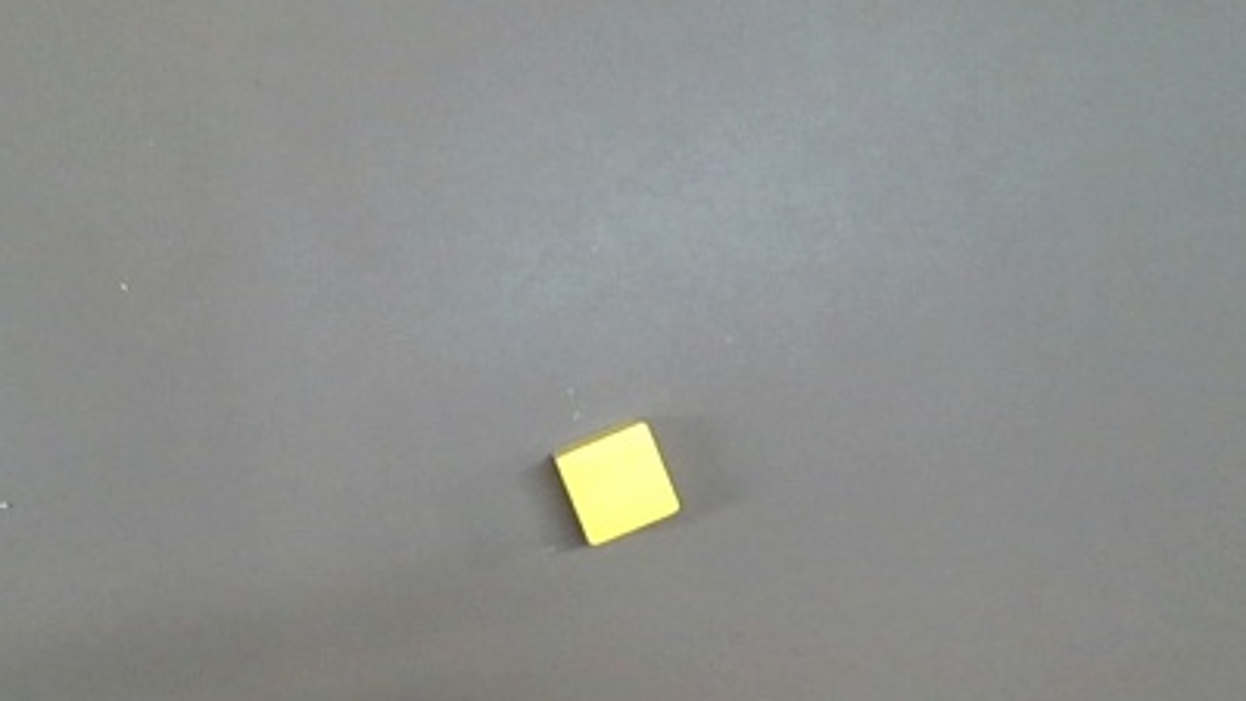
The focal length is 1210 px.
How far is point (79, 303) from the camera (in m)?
0.65
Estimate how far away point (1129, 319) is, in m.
0.67
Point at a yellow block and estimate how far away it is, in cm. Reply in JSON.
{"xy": [618, 487], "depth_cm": 65.6}
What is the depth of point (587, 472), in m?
0.66
